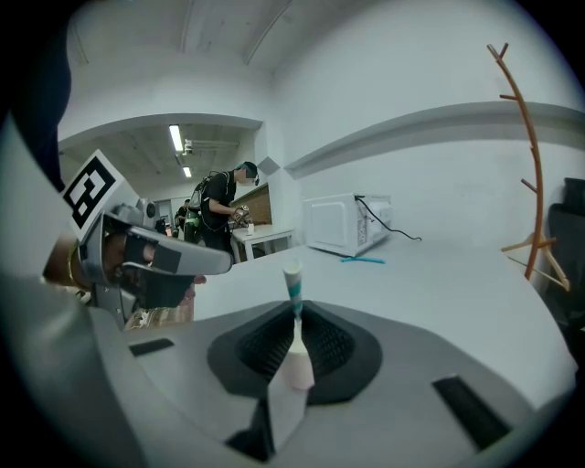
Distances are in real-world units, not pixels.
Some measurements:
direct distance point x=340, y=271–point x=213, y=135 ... 179.7 inches
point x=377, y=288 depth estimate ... 12.5 inches
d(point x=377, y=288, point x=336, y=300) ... 4.7 inches
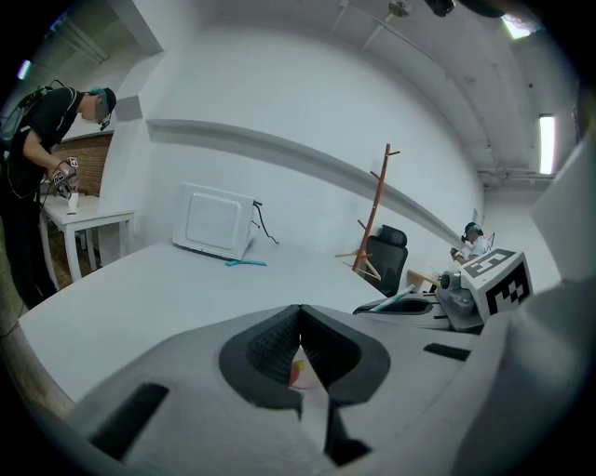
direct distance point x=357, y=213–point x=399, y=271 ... 29.8 inches
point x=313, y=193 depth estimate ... 43.4 inches
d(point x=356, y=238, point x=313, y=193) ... 22.7 inches
